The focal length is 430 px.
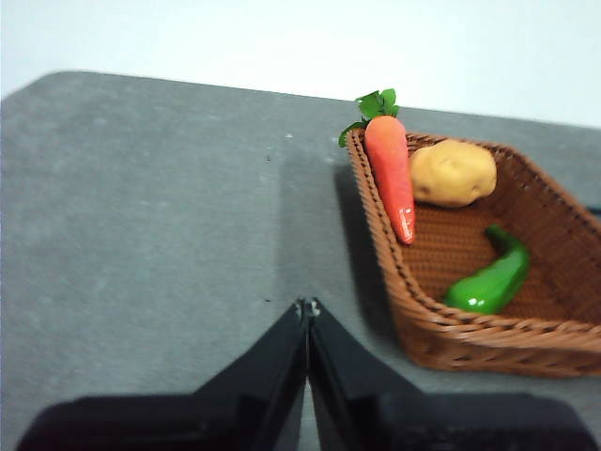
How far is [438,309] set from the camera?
0.225 m

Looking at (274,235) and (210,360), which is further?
(274,235)

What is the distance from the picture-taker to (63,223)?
1.117 feet

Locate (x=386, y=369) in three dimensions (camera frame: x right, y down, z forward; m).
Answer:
(0.016, 0.029, 0.087)

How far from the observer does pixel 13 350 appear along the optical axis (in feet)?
0.784

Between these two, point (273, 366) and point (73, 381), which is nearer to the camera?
point (273, 366)

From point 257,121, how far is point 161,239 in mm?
308

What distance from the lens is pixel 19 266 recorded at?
294 mm

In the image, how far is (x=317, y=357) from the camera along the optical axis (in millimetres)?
100

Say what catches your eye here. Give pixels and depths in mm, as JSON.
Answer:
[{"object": "pepper", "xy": [493, 278], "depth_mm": 296}, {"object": "carrot", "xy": [392, 175], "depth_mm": 389}, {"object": "potato", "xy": [453, 173], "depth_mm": 403}]

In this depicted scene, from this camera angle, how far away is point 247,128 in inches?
22.67

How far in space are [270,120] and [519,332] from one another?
0.474 meters

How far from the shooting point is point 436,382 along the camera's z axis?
267mm

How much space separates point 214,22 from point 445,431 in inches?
28.51

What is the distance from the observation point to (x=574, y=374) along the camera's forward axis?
274 mm

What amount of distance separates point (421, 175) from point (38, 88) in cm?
52.9

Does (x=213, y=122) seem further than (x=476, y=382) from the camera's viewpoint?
Yes

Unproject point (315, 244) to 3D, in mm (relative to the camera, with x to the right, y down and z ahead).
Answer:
(6, 16, 370)
